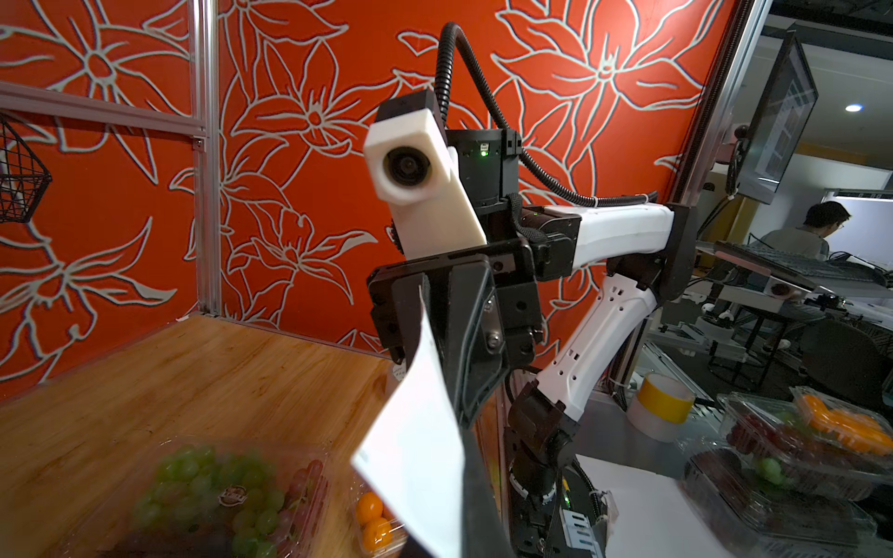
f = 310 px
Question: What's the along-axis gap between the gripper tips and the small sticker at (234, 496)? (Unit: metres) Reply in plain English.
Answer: Along where the gripper points, the separation between its tips and the small sticker at (234, 496) is 0.119 metres.

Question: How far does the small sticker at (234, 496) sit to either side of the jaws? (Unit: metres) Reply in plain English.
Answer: Taken left-right from the claw, the small sticker at (234, 496) is located 0.216 metres to the left.

